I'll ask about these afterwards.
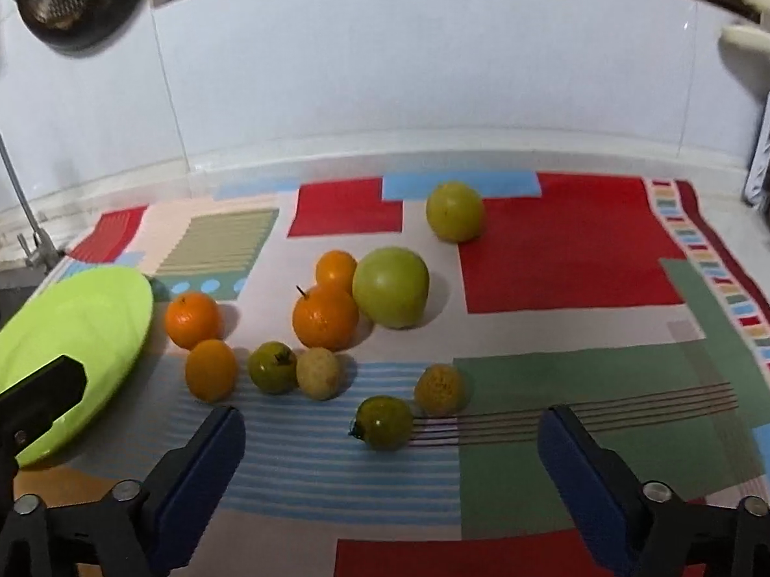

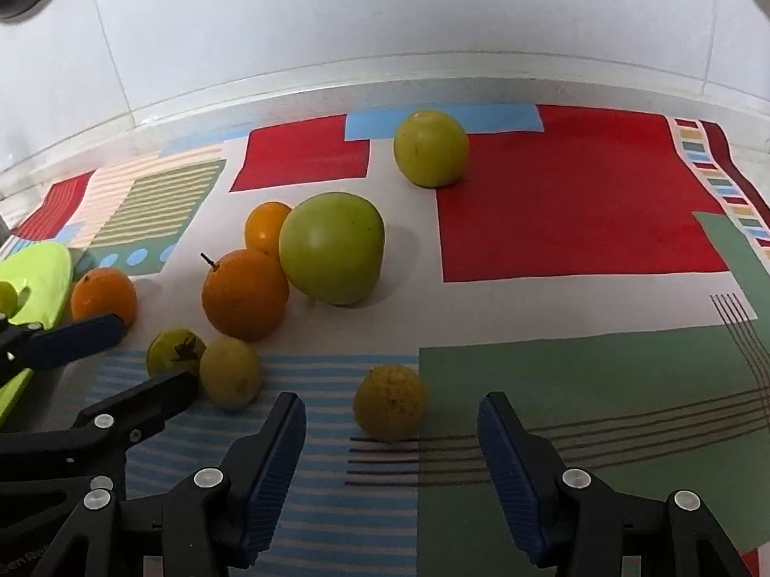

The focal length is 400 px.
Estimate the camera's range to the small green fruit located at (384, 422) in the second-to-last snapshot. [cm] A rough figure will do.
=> 18 centimeters from the camera.
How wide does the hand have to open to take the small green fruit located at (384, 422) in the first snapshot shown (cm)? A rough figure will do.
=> Best guess: 3 centimeters.
